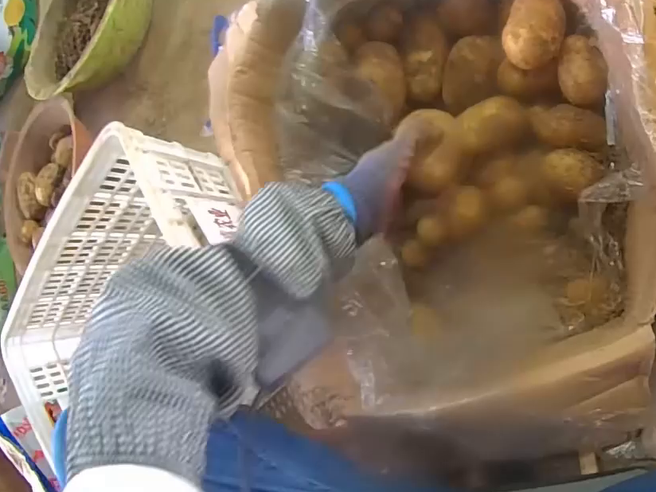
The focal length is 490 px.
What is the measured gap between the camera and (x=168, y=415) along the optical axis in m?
0.246

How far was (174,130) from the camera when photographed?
0.958 meters

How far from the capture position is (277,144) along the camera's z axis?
56.0cm

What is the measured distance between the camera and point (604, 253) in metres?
0.479

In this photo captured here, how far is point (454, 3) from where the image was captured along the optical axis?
560mm

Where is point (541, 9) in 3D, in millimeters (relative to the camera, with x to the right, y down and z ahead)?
(212, -261, 448)

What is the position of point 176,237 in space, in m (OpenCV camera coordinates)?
(-0.169, -0.009, 0.522)

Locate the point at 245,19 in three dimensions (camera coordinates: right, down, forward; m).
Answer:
(-0.114, -0.255, 0.527)

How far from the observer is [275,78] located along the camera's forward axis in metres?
0.566

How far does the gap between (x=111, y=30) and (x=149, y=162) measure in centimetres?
52.6

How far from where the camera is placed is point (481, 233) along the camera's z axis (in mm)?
570

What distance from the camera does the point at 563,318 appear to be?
0.496 meters

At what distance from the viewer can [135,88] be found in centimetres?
105.4
